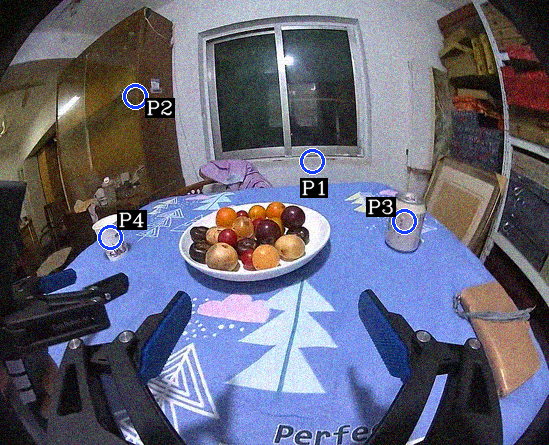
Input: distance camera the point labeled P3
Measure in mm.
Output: 291 millimeters
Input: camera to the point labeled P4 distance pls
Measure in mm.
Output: 334 millimeters
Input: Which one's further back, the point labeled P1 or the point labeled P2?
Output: the point labeled P1
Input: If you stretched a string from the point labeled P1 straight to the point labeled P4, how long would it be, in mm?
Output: 1308 millimeters
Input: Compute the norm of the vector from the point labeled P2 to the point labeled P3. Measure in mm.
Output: 1437 millimeters
